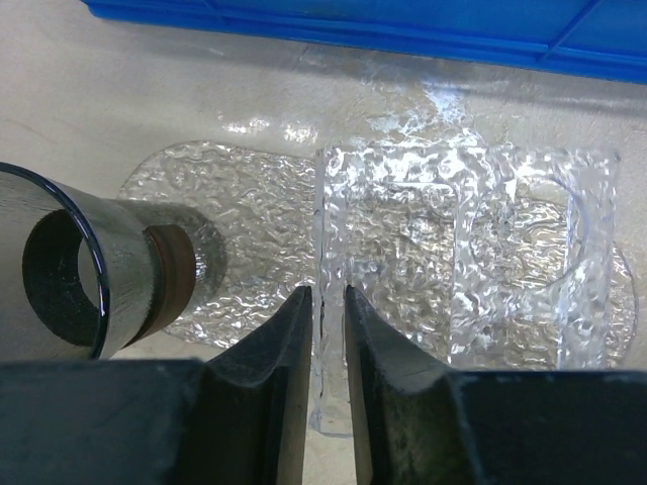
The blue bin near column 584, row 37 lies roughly 5.9 inches from the fingertips.
